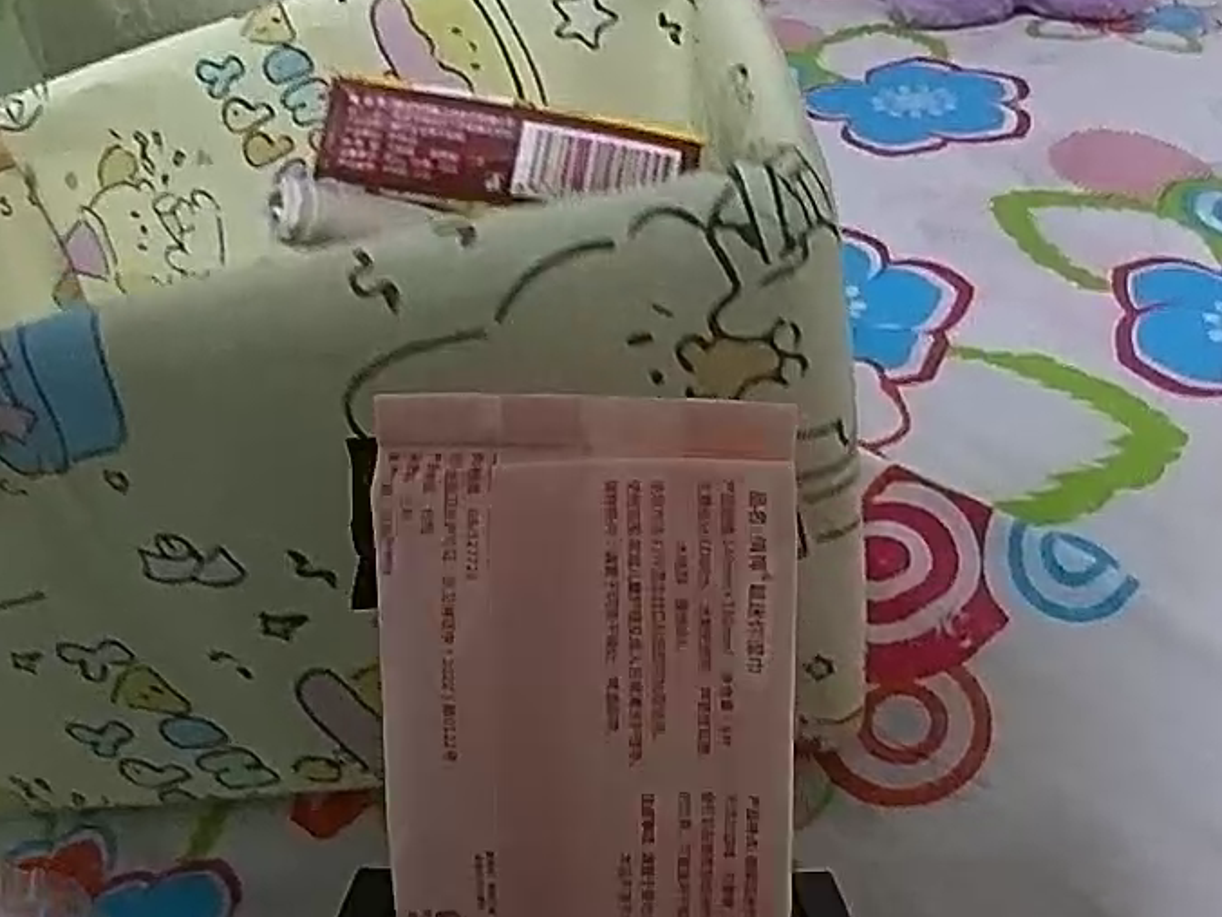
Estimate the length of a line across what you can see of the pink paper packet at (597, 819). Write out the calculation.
Real span ≈ 3.8 cm
Opposite edges: (387, 819), (790, 819)
Span in pixels = 790 - 387 = 403 px
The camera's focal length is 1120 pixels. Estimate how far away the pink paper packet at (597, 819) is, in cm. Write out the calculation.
Depth = focal length × real span / span in pixels = 1120 × 3.8 / 403 = 10.6 cm
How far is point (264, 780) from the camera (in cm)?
18.0
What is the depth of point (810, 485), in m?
0.132
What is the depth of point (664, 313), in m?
0.115
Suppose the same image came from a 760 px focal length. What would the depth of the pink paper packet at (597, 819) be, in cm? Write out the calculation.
Depth = focal length × real span / span in pixels = 760 × 3.8 / 403 = 7.2 cm
